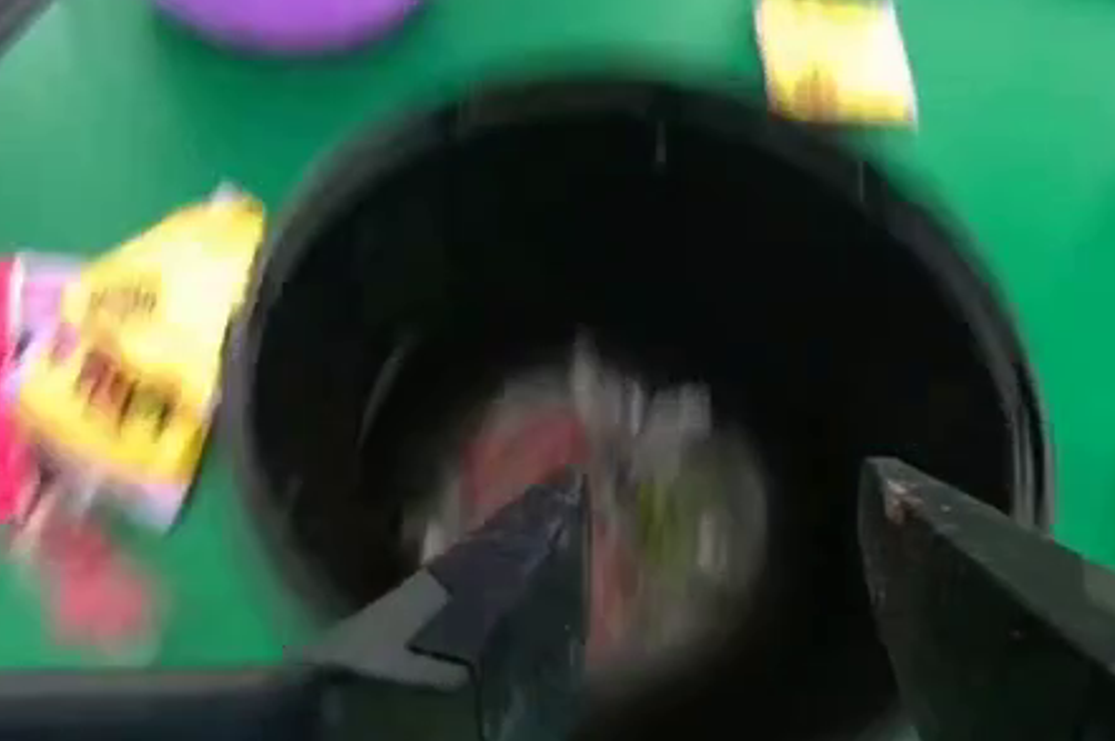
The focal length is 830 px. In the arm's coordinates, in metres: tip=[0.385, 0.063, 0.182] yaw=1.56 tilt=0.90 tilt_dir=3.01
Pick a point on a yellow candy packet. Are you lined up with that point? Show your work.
Yellow candy packet: pixel (838, 79)
Going straight down, the gripper lands at: (598, 700)
Error right in the picture ~ 0.113 m
Error up in the picture ~ 0.297 m
Picture right, in the arm's axes = (cos(yaw), sin(yaw)) = (cos(1.56), sin(1.56)) = (0.011, 1.000)
Picture up, in the arm's axes = (-sin(yaw), cos(yaw)) = (-1.000, 0.011)
Move = error right * picture right + error up * picture up = 0.113 * (0.011, 1.000) + 0.297 * (-1.000, 0.011) = (-0.296, 0.116) m
Goal = tip + move = (0.385, 0.063) + (-0.296, 0.116) = (0.089, 0.179) m
Length of the move = sqrt((-0.296)**2 + 0.116**2) = 0.318 m
Lined up (within 0.02 m)? 0.318 >= 0.02, so no
